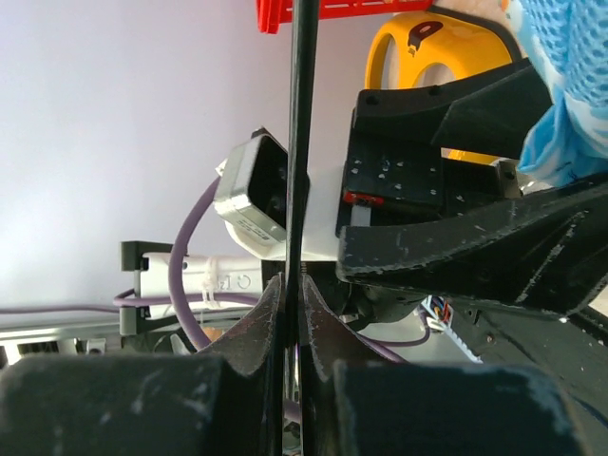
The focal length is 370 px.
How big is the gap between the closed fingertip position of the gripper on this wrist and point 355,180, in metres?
0.062

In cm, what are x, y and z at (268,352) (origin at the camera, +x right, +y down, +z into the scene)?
(-0.7, 2.5, 7.5)

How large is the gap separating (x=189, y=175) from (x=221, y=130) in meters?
0.103

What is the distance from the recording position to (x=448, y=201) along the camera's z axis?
0.601 feet

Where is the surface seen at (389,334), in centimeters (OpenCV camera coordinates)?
(16.1, 19.4, 69.4)

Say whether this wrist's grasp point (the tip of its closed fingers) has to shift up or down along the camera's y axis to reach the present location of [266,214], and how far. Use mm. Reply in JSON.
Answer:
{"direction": "up", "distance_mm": 28}

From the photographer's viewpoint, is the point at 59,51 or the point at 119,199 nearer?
the point at 59,51

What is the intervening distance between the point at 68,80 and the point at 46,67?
0.035 meters

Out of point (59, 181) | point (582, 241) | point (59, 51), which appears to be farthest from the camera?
point (59, 181)

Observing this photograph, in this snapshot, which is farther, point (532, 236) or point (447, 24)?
point (447, 24)

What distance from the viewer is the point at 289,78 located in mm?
673

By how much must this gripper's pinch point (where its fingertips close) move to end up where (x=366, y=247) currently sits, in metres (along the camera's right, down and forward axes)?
(0.029, -0.014, 0.000)

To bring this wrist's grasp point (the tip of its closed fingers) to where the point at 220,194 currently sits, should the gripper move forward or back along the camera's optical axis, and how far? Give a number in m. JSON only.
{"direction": "forward", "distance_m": 0.027}

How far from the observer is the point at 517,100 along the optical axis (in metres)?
0.165

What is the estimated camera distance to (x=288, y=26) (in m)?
0.640

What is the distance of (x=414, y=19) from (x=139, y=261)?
470mm

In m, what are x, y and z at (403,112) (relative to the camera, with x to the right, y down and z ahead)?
(0.049, -0.059, 0.184)

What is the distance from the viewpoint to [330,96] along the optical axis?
0.699m

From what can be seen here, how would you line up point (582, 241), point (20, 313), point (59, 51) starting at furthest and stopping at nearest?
point (20, 313), point (59, 51), point (582, 241)

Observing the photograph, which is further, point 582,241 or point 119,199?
point 119,199

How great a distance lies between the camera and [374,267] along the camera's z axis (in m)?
0.143

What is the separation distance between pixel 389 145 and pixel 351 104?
1.824 feet

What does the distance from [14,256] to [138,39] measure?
1.489 ft

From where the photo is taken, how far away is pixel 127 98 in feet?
2.067

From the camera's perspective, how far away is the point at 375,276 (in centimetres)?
14.9

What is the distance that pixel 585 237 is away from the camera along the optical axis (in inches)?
5.06

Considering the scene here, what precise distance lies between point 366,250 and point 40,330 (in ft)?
2.602
